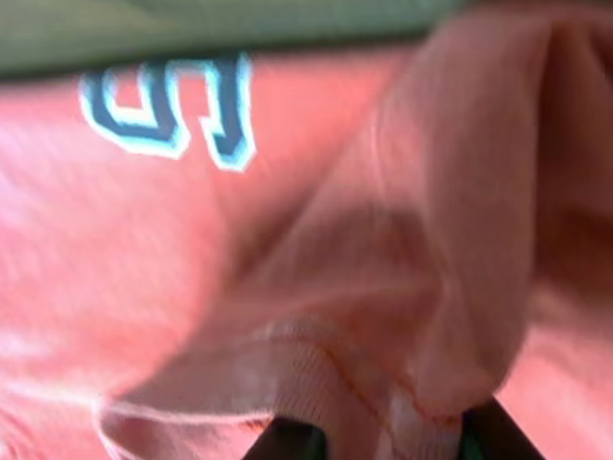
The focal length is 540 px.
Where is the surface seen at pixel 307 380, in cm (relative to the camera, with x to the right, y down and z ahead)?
(0.0, 2.4, 8.7)

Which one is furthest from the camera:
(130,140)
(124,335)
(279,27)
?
(124,335)

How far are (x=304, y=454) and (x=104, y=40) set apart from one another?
0.12 meters

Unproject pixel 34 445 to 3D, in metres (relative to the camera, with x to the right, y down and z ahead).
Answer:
(-0.098, 0.078, 0.215)

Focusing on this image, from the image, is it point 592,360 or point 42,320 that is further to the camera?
point 42,320

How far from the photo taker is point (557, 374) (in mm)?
109

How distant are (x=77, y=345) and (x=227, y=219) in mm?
78

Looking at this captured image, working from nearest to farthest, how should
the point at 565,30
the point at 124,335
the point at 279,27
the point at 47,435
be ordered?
the point at 565,30
the point at 279,27
the point at 124,335
the point at 47,435

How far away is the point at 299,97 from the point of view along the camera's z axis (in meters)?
0.12

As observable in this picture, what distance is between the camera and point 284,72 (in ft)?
0.39

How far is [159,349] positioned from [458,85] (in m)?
0.12

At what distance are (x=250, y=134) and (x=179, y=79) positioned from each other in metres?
0.02

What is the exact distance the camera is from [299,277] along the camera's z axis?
0.13 meters

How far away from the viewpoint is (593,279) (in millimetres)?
97

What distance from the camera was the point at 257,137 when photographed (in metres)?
0.13

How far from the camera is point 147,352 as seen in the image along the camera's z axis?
6.70 inches

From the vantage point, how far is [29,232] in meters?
0.18

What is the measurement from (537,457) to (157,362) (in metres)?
0.13

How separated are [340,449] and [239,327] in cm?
6.5

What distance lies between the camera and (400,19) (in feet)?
0.34

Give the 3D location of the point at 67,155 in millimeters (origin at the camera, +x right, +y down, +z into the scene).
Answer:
(-66, -21, 161)

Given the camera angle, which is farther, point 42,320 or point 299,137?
point 42,320

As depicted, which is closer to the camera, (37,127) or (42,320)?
(37,127)
